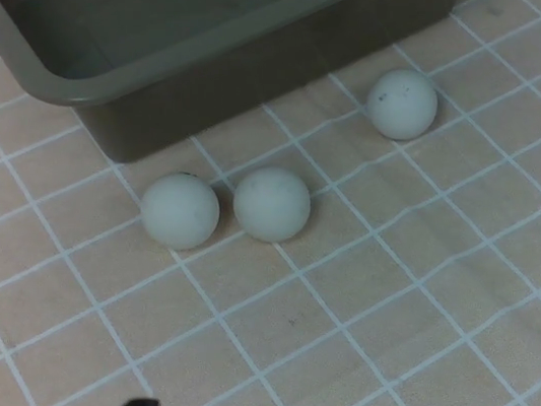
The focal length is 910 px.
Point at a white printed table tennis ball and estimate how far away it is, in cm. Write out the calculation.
Location: (181, 203)
Opposite edges: (141, 211), (219, 211)
Apparent size = 219 − 141 = 78 px
Real size ≈ 3.9 cm
Depth = focal length × real size ÷ apparent size = 910 × 3.9 ÷ 78 = 45.5 cm
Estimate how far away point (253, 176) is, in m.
0.467
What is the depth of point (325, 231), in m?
0.491
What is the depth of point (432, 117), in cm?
51.5
